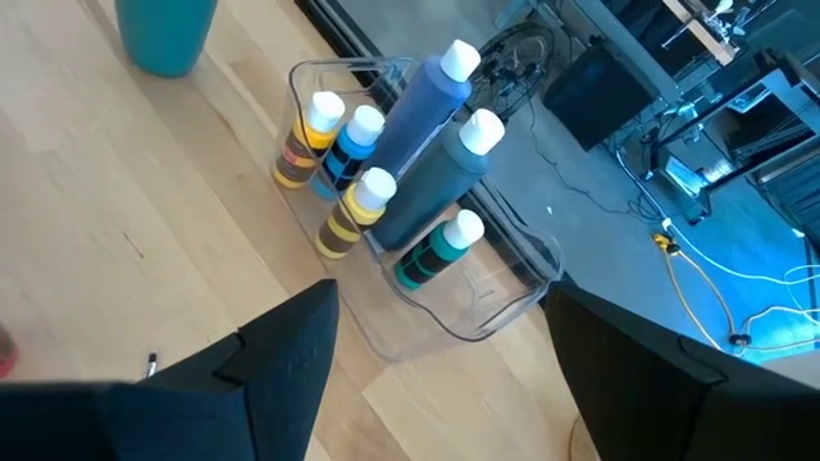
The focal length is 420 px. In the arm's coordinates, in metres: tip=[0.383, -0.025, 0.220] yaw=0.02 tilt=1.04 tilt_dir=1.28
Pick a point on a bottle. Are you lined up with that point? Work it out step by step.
Bottle: pixel (451, 167)
Going straight down, the gripper lands at: (263, 428)
Error right in the picture: about 0.082 m
Error up in the picture: about 0.171 m
Picture right, in the arm's axes = (cos(yaw), sin(yaw)) = (cos(0.02), sin(0.02)) = (1.000, 0.020)
Picture up, in the arm's axes = (-sin(yaw), cos(yaw)) = (-0.020, 1.000)
Move = error right * picture right + error up * picture up = 0.082 * (1.000, 0.020) + 0.171 * (-0.020, 1.000) = (0.079, 0.173) m
Goal = tip + move = (0.383, -0.025) + (0.079, 0.173) = (0.462, 0.148) m
Distance to move = sqrt(0.079^2 + 0.173^2) = 0.190 m
Lined up (within 0.02 m)? 0.190 >= 0.02, so no
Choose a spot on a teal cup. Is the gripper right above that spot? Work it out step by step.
Teal cup: pixel (163, 24)
Going straight down, the gripper lands at: (263, 428)
Error right in the picture: about -0.148 m
Error up in the picture: about 0.277 m
Picture right, in the arm's axes = (cos(yaw), sin(yaw)) = (cos(0.02), sin(0.02)) = (1.000, 0.020)
Picture up, in the arm's axes = (-sin(yaw), cos(yaw)) = (-0.020, 1.000)
Move = error right * picture right + error up * picture up = -0.148 * (1.000, 0.020) + 0.277 * (-0.020, 1.000) = (-0.154, 0.274) m
Goal = tip + move = (0.383, -0.025) + (-0.154, 0.274) = (0.229, 0.249) m
Distance to move = sqrt((-0.154)^2 + 0.274^2) = 0.314 m
Lined up (within 0.02 m)? 0.314 >= 0.02, so no
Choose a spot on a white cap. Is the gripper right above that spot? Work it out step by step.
White cap: pixel (463, 58)
Going straight down, the gripper lands at: (263, 428)
Error right in the picture: about 0.077 m
Error up in the picture: about 0.262 m
Picture right, in the arm's axes = (cos(yaw), sin(yaw)) = (cos(0.02), sin(0.02)) = (1.000, 0.020)
Picture up, in the arm's axes = (-sin(yaw), cos(yaw)) = (-0.020, 1.000)
Move = error right * picture right + error up * picture up = 0.077 * (1.000, 0.020) + 0.262 * (-0.020, 1.000) = (0.072, 0.264) m
Goal = tip + move = (0.383, -0.025) + (0.072, 0.264) = (0.455, 0.239) m
Distance to move = sqrt(0.072^2 + 0.264^2) = 0.274 m
Lined up (within 0.02 m)? 0.274 >= 0.02, so no
